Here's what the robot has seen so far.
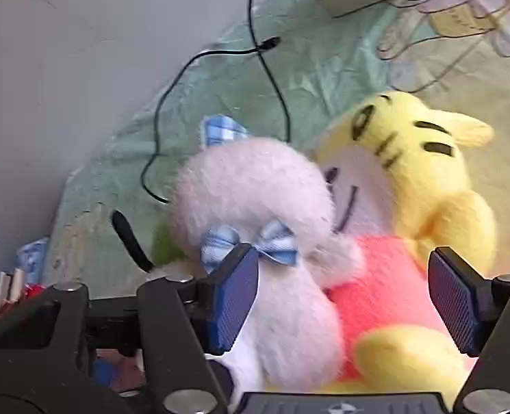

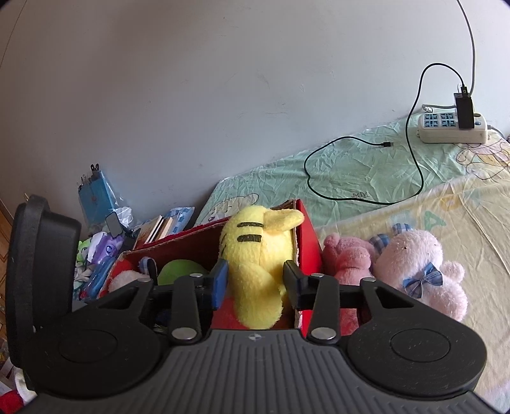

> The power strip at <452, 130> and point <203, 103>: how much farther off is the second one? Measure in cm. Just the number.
26
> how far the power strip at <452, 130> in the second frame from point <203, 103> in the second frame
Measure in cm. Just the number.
61
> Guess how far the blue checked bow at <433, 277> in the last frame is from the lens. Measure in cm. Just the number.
17
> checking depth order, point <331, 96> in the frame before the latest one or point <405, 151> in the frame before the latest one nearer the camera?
point <405, 151> in the frame before the latest one
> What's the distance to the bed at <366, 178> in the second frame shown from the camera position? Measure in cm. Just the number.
41
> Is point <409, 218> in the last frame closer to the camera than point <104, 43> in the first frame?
yes
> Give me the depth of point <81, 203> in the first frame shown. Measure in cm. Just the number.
75
